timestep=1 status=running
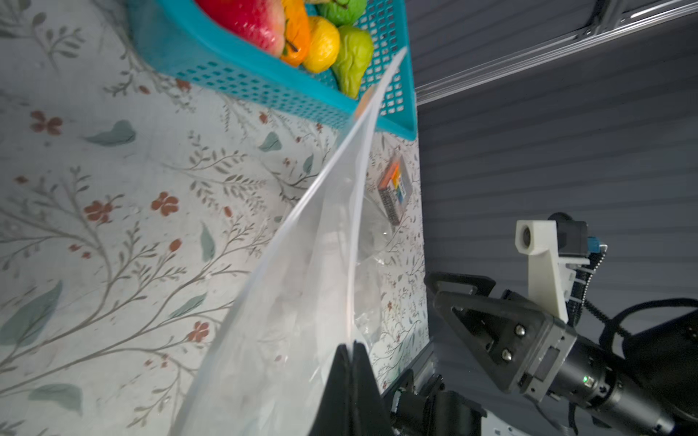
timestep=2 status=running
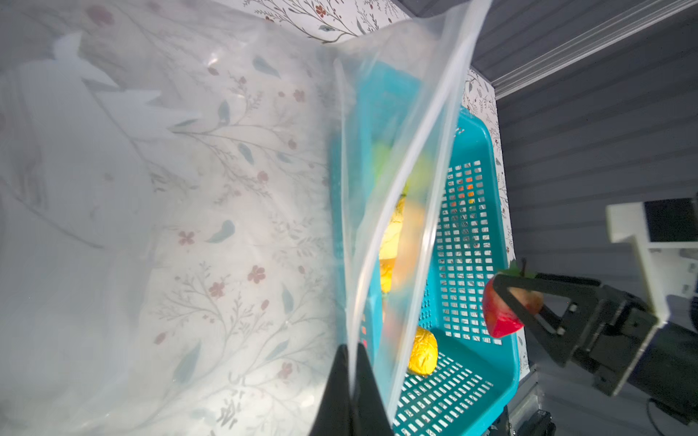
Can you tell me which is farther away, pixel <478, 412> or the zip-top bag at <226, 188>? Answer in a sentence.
The more distant is pixel <478, 412>.
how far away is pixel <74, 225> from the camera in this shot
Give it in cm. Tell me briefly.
Depth: 17.1 cm.
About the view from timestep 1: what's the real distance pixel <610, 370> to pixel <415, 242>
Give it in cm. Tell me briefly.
45.9 cm or so.
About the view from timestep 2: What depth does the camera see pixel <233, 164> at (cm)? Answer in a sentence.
The depth is 24.0 cm.
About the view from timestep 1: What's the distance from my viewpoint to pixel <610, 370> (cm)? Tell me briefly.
Roughly 20.3 cm.
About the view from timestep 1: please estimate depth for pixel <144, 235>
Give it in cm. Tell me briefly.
Close to 16.9 cm.
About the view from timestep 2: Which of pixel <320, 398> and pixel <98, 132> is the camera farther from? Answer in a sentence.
That would be pixel <320, 398>.
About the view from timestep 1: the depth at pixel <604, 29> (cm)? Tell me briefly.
56.9 cm or so.
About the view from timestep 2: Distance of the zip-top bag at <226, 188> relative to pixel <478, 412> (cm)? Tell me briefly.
Close to 35.1 cm.
